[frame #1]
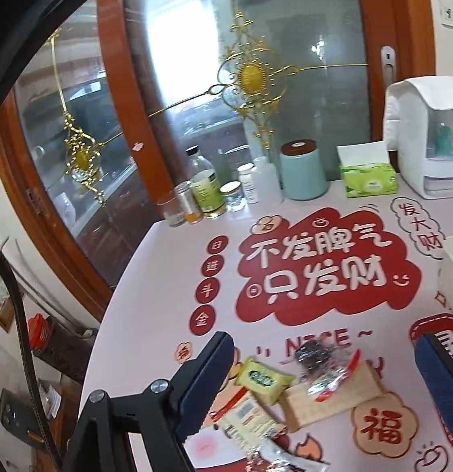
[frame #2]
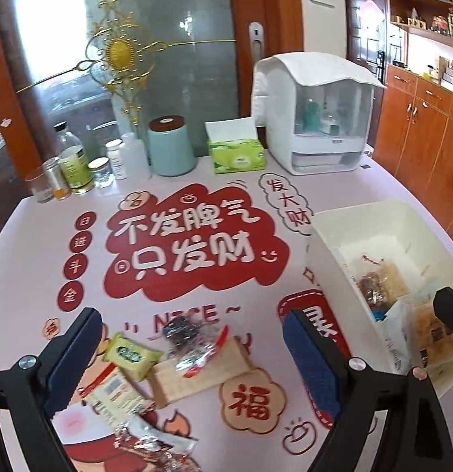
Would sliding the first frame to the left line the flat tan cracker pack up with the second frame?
yes
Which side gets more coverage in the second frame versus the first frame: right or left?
right
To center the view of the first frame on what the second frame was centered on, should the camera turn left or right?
right
